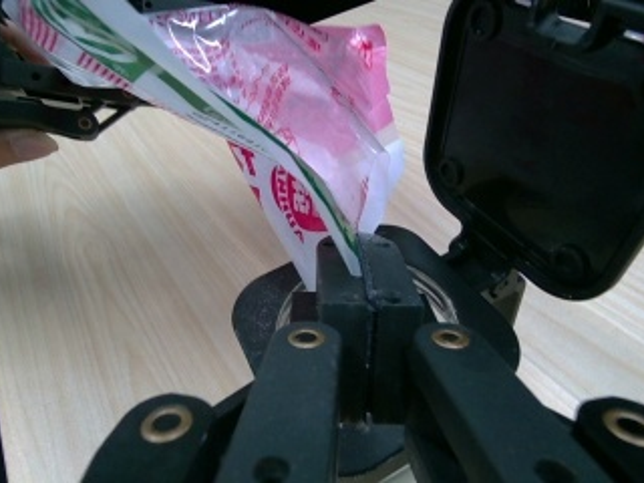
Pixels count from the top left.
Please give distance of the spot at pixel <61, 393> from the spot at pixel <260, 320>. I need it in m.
Approx. 0.150 metres.
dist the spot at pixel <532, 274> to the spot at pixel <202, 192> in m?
Approx. 0.254 metres.
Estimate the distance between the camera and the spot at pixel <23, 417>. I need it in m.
Approx. 0.215 metres.
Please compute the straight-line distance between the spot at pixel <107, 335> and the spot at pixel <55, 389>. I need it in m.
Approx. 0.036 metres.
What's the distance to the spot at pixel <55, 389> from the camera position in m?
Approx. 0.224 metres.
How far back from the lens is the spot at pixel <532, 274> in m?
Approx. 0.129 metres.
